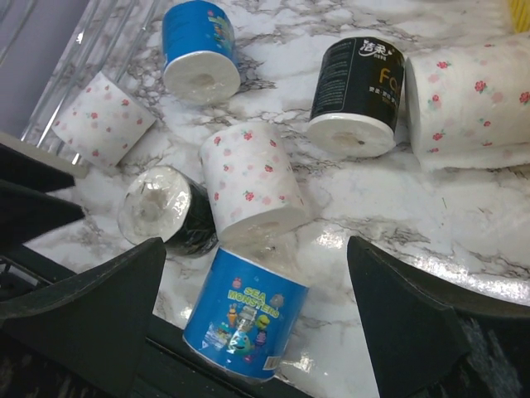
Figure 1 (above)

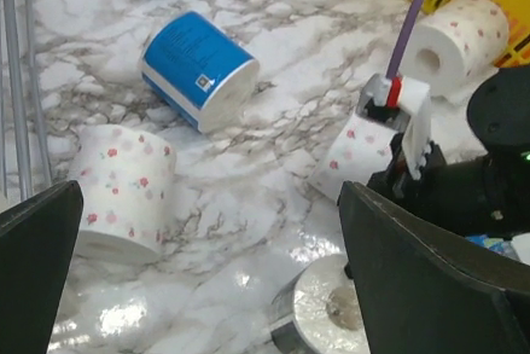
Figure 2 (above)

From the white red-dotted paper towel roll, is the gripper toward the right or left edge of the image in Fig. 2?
right
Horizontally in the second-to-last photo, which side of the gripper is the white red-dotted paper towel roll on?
right
